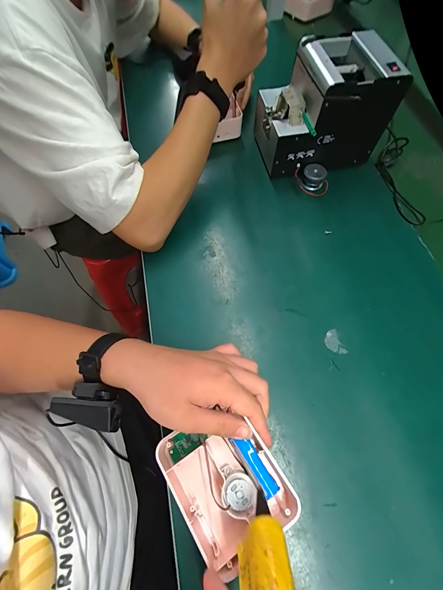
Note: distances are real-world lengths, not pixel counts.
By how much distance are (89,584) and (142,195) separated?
0.450m

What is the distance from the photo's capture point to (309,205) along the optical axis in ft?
1.498

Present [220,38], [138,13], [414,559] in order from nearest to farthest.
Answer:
[414,559] → [220,38] → [138,13]

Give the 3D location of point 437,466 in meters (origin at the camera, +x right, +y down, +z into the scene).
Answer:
(0.243, 0.193, 0.300)

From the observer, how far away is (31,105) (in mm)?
289

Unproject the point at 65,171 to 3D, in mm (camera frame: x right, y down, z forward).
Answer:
(-182, -144, 311)

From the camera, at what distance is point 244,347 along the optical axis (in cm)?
35.2

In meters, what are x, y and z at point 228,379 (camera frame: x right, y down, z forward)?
(0.007, 0.085, 0.266)

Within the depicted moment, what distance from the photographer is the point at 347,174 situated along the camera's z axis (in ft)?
1.579

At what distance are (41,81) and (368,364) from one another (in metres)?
0.496

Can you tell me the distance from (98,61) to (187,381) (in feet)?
1.777

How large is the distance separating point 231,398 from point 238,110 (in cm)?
49.2

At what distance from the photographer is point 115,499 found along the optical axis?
0.363 meters

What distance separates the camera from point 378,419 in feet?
1.050

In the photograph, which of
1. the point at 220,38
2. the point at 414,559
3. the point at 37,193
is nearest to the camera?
the point at 414,559

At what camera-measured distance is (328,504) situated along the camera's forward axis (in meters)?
0.285

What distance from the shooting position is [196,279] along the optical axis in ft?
1.312

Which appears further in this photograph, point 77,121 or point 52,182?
point 52,182

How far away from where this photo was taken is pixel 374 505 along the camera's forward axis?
287 mm

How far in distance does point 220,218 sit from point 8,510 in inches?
17.05

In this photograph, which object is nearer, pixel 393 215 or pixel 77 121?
pixel 77 121

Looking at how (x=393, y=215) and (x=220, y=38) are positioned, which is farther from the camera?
(x=393, y=215)

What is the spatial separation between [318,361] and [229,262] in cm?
18.9
